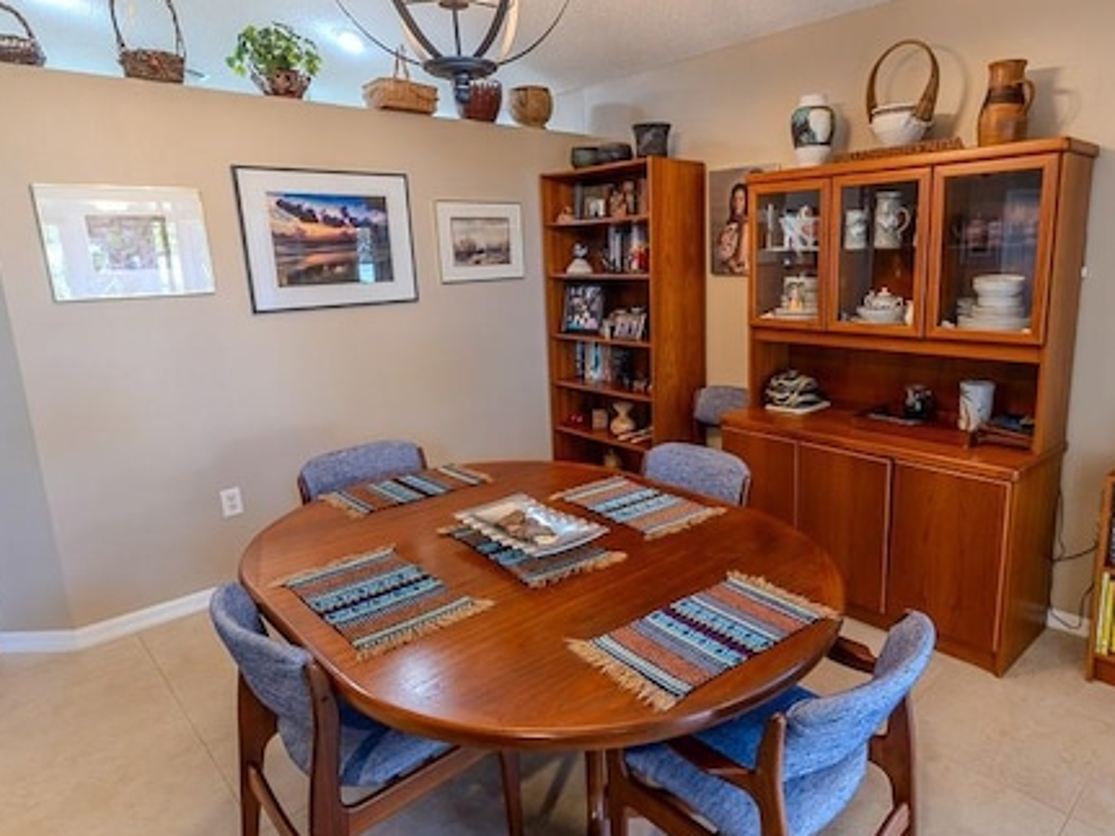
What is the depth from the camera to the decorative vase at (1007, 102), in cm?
225.2
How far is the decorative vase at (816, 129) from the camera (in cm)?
277.1
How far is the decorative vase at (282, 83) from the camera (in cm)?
291.4
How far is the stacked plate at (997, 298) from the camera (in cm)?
238.1
